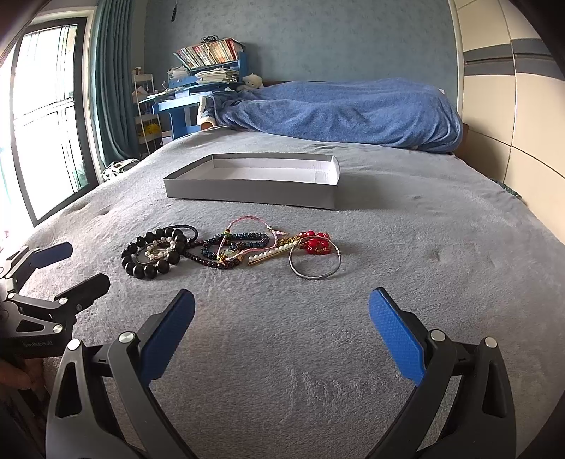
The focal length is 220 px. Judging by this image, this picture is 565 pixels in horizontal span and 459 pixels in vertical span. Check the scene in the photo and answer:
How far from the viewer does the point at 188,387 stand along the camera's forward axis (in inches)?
4.01

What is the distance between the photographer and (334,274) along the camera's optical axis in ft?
0.64

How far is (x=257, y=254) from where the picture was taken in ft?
0.73

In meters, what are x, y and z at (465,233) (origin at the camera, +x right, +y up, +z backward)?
(0.281, -0.003, -0.239)

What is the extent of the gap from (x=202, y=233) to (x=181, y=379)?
0.18 meters

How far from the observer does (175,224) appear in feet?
0.92

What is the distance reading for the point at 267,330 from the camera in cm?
14.5

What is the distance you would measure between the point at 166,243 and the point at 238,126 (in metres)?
0.99

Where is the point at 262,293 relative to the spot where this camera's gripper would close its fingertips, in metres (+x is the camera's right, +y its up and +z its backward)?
(-0.016, -0.015, -0.048)

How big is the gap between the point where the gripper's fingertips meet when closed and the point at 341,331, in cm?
5.6

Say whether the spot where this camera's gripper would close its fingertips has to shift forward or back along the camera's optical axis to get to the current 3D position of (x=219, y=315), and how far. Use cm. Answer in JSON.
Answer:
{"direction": "forward", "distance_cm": 2.6}

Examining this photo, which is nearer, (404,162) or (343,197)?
(343,197)

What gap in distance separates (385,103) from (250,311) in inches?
43.81

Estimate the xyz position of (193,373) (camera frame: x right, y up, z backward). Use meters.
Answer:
(-0.056, -0.092, -0.112)

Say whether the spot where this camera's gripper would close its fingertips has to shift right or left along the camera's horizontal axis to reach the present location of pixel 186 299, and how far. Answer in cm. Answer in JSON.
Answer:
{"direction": "left", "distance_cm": 4.9}

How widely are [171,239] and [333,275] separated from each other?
18.7 cm

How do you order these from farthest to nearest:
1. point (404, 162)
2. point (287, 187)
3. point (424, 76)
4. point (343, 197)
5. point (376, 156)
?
point (424, 76)
point (376, 156)
point (404, 162)
point (343, 197)
point (287, 187)

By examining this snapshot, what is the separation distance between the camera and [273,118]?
3.277 feet

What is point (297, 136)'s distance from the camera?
0.97 meters

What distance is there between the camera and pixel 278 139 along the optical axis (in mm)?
850

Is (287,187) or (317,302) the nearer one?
(317,302)

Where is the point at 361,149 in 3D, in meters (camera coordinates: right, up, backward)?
(0.288, 0.288, -0.690)

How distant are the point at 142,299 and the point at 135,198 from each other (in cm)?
30.0

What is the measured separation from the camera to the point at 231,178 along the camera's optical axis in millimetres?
433

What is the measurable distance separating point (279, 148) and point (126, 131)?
1907 millimetres

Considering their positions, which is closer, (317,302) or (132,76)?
(317,302)

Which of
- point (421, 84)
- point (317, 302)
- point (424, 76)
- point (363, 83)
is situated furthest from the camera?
point (424, 76)
